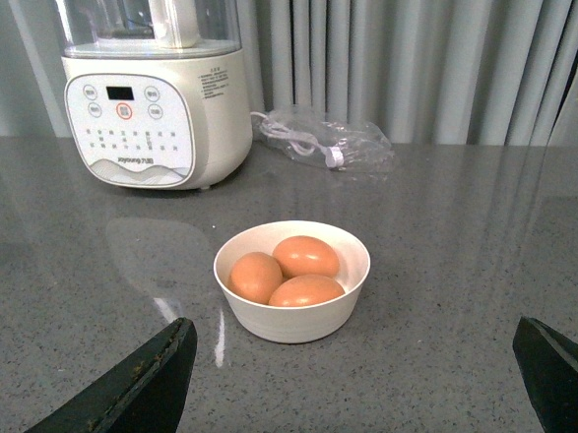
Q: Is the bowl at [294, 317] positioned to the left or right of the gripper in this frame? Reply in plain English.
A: To reach the bowl at [294, 317], the hand has to go left.
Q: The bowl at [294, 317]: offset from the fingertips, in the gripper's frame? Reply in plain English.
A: In the end effector's own frame, reaching the bowl at [294, 317] takes a move of 0.022 m to the left, 0.105 m down and 0.125 m forward.
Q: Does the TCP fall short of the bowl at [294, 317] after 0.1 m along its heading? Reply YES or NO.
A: YES
